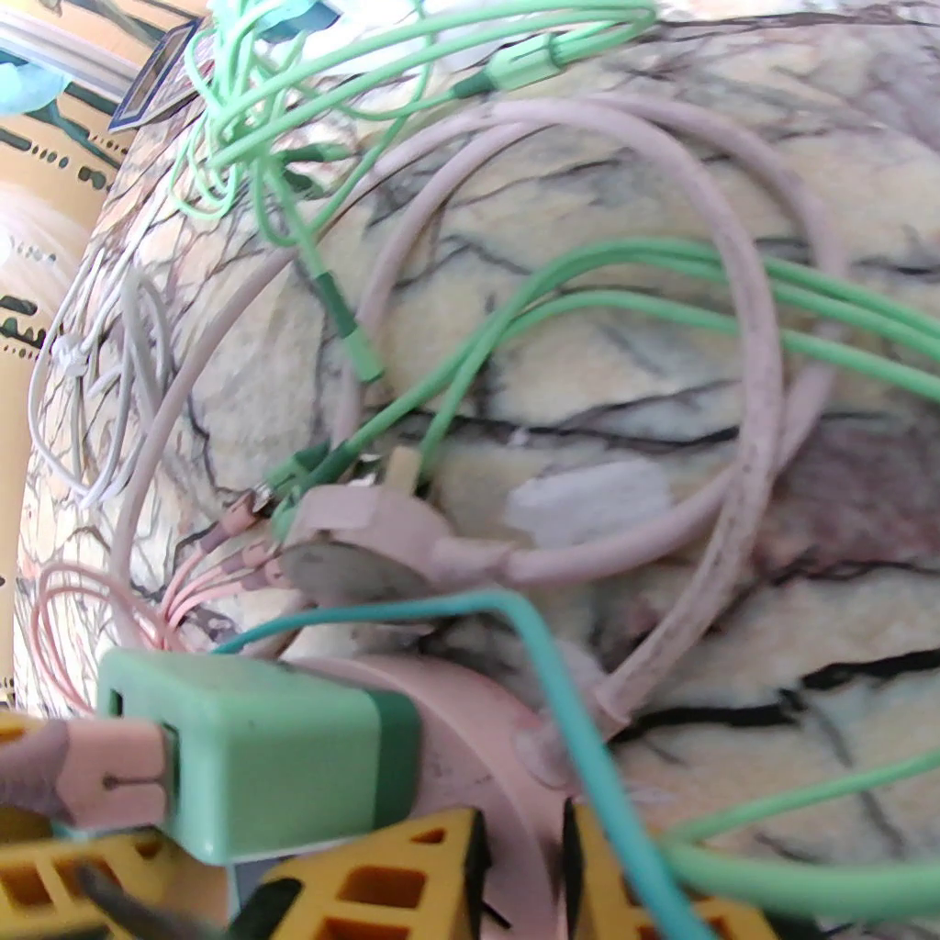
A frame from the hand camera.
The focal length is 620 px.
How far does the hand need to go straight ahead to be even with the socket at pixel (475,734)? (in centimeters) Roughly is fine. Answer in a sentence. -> The socket at pixel (475,734) lies ahead of the gripper tips, along the gripper axis, by 1cm.
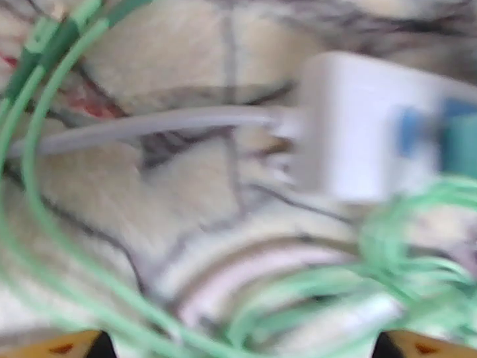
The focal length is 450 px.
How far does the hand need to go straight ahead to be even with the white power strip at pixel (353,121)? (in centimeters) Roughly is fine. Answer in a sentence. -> The white power strip at pixel (353,121) lies ahead of the gripper tips, along the gripper axis, by 7cm.
